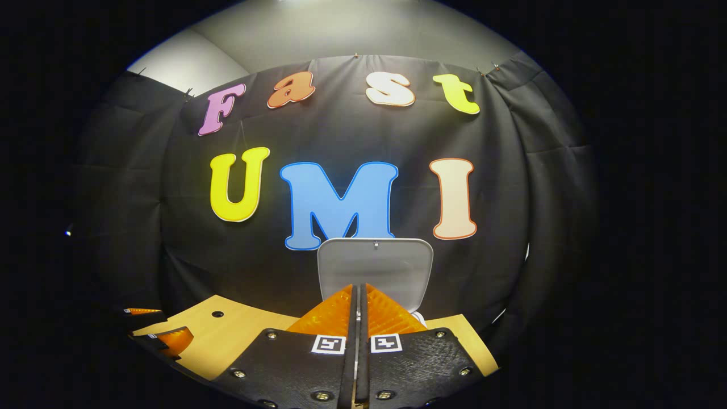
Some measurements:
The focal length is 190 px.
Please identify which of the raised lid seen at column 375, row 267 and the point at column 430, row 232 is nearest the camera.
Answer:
the raised lid seen at column 375, row 267
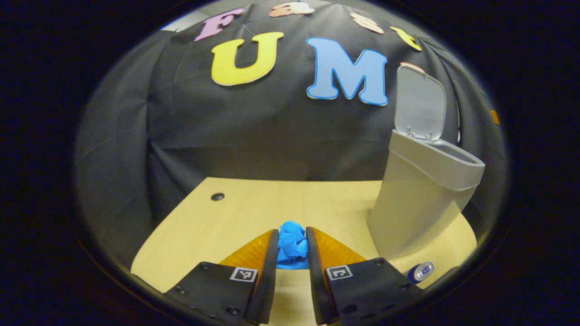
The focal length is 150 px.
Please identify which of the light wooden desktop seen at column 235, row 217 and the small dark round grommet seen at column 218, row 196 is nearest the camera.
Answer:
the light wooden desktop
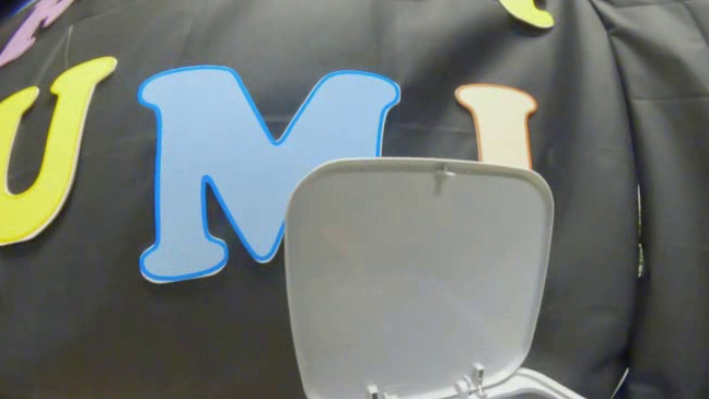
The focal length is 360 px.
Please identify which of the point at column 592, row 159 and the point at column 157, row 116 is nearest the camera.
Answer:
the point at column 157, row 116
